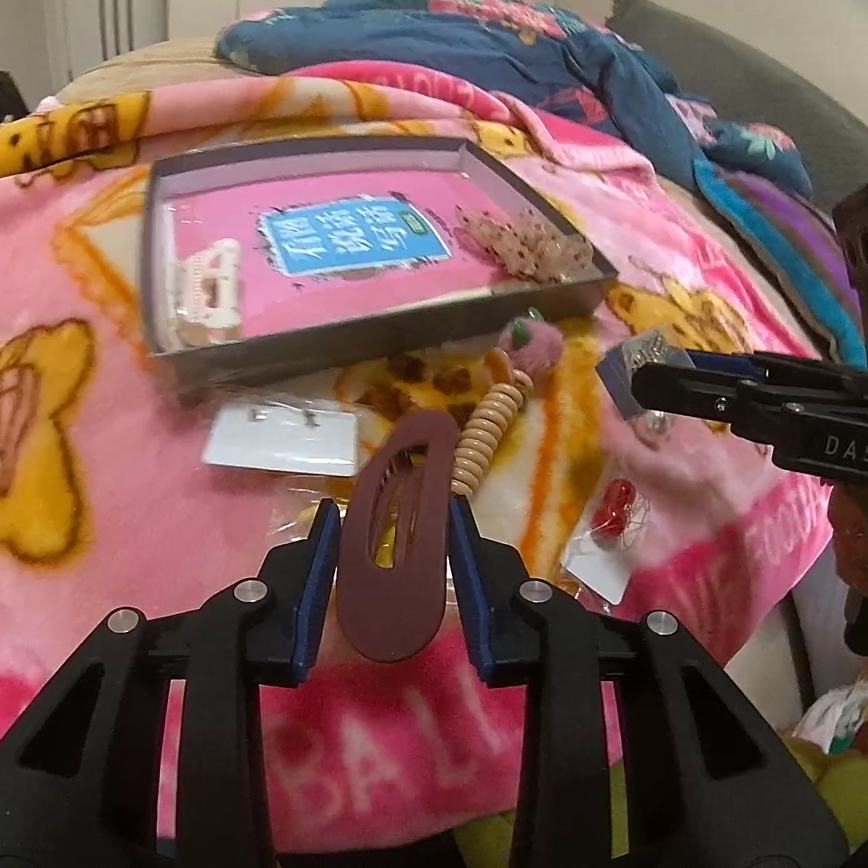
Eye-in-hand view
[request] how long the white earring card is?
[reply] 66 millimeters
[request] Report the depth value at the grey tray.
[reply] 217 millimeters
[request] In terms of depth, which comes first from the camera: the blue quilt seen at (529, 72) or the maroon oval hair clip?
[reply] The maroon oval hair clip
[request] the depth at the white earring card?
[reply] 180 millimeters
